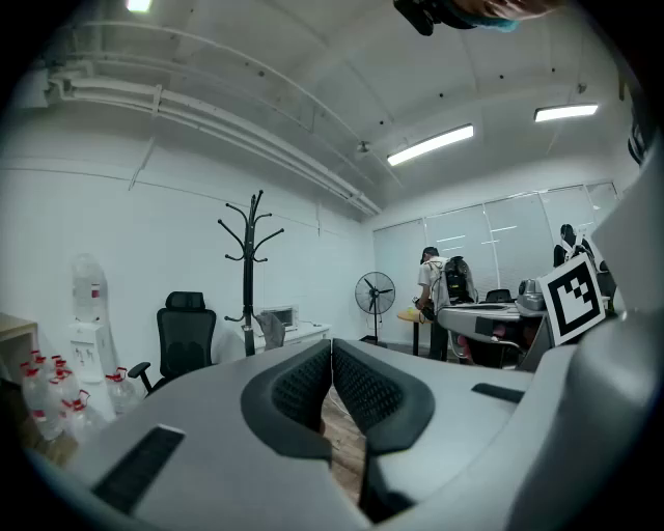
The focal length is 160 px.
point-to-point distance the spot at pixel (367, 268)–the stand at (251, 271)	2.82 m
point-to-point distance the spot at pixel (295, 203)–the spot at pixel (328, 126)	1.49 m
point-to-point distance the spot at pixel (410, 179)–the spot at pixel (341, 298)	2.83 m
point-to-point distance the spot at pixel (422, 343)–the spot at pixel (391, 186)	3.29 m
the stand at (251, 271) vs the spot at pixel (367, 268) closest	The stand at (251, 271)
